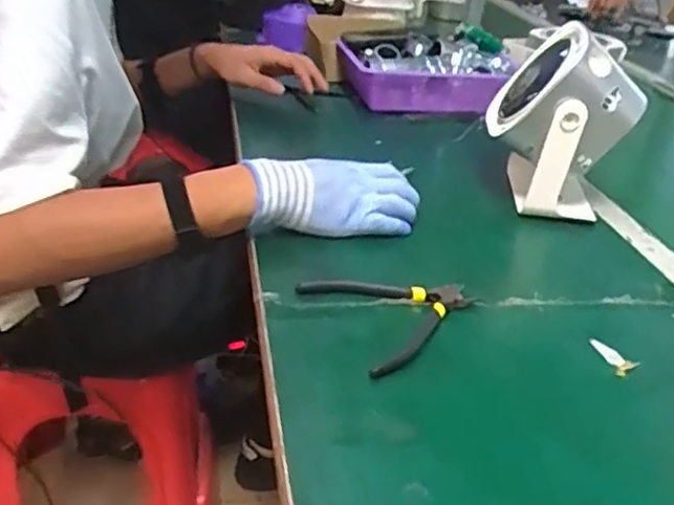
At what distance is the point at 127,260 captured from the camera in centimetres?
60.7

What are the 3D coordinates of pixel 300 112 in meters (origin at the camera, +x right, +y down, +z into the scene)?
(-0.054, -0.207, 1.029)

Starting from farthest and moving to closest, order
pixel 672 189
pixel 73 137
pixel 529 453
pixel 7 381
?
pixel 672 189 > pixel 7 381 > pixel 73 137 > pixel 529 453

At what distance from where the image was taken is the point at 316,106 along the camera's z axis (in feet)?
3.530

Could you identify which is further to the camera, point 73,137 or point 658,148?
point 658,148

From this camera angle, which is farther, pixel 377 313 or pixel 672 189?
pixel 672 189

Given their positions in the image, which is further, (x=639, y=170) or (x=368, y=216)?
(x=639, y=170)

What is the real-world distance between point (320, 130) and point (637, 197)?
2.458ft

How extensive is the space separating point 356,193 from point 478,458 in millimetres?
319

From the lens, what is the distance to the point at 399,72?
1.016 m

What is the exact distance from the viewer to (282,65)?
0.974 metres

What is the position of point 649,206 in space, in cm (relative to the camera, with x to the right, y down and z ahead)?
(63.5, -9.3, 140.5)

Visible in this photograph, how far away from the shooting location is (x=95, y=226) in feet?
1.949

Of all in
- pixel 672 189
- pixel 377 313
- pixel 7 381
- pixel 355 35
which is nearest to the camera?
pixel 377 313

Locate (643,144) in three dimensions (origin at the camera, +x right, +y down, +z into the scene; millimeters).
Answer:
(622, -220, 1407)

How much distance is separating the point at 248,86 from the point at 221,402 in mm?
653

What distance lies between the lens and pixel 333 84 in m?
1.165

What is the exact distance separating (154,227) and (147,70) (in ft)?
1.840

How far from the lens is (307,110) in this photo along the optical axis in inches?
40.72

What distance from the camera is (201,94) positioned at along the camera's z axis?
1.053 m

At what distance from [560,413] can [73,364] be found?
66.3 cm

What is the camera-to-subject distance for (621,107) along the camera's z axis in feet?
2.316

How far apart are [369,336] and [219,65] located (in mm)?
608
